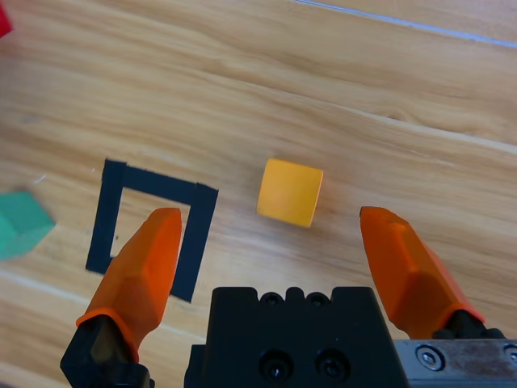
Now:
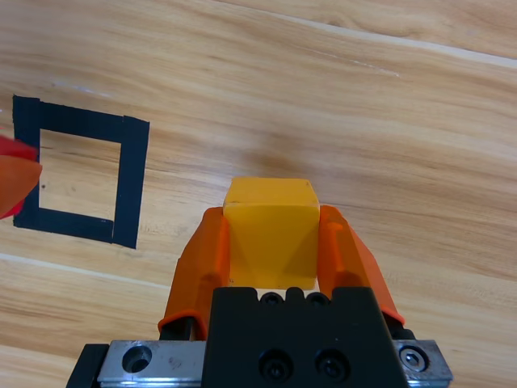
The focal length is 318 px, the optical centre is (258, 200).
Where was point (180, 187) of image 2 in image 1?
[239, 251]
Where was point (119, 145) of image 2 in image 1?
[188, 207]
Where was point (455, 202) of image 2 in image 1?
[510, 290]
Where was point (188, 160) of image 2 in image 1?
[249, 226]
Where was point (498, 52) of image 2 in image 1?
out of view
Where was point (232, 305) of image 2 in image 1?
on the gripper
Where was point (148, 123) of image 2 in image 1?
[217, 191]
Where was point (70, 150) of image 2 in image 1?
[145, 208]
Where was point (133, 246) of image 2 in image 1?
[189, 300]
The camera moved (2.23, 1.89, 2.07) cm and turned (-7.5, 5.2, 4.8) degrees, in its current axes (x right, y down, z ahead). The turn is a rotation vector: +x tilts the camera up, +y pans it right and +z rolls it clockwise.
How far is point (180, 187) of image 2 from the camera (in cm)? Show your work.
In image 1: (239, 251)
Lens distortion: small
Without the rotation = (239, 251) rotated by (7.5, -5.2, -4.8) degrees = (213, 212)
Parallax in x = 213 − 180 = 33 px
Pixels from centre = 213 − 258 = -45 px
Depth = (focal length × move right − pixels from centre × move ahead) / parallax = (318 × 2.23 − (-45) × 2.07) / 33 = (709.14 − (-93.15)) / 33 = 802.29 / 33 = 24.3 cm
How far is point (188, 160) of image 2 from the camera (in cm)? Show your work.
In image 1: (249, 226)
Lens distortion: small
Without the rotation = (249, 226) rotated by (7.5, -5.2, -4.8) degrees = (220, 186)
Parallax in x = 220 − 188 = 32 px
Pixels from centre = 220 − 258 = -38 px
Depth = (focal length × move right − pixels from centre × move ahead) / parallax = (318 × 2.23 − (-38) × 2.07) / 32 = (709.14 − (-78.66)) / 32 = 787.8 / 32 = 24.6 cm
